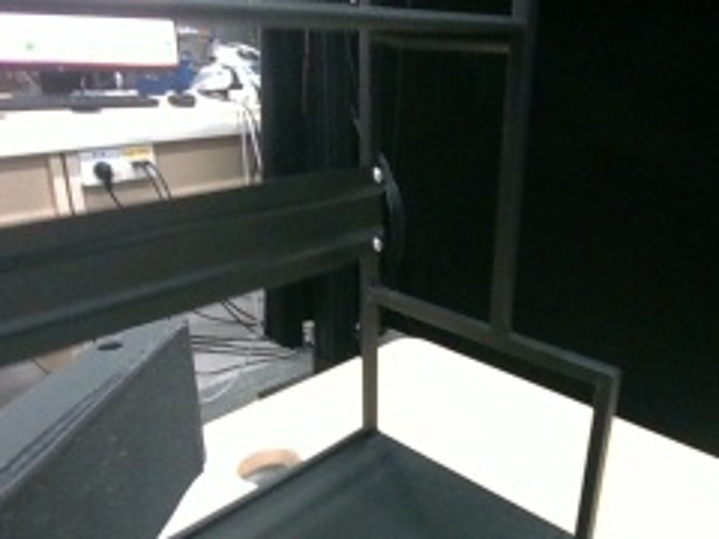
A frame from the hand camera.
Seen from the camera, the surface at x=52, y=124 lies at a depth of 152.4 cm.
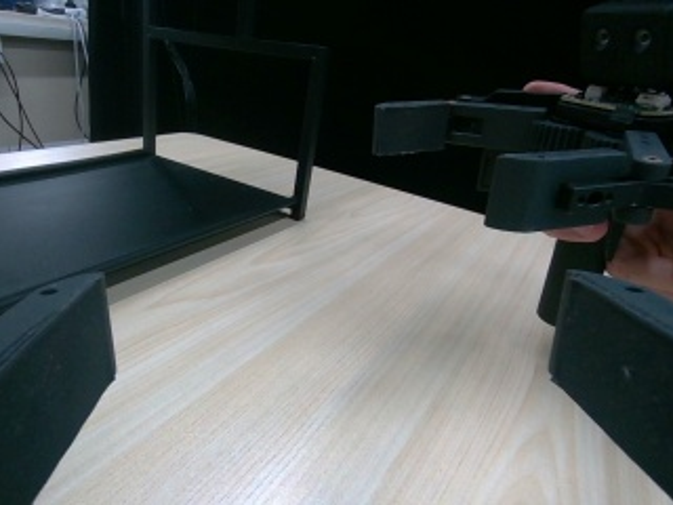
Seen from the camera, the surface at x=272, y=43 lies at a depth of 33.3 cm.
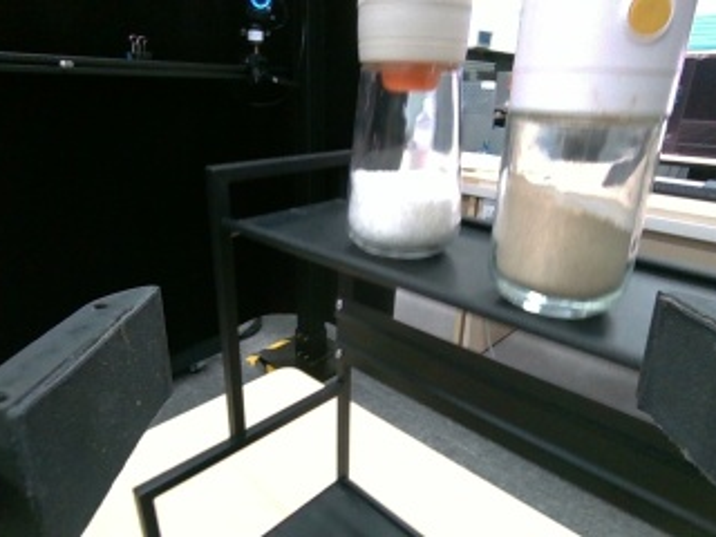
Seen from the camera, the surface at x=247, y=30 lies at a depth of 140.8 cm.
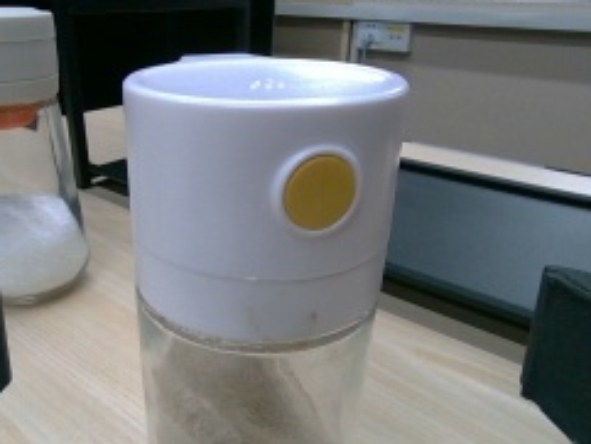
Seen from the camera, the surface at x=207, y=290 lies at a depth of 11.0 cm.
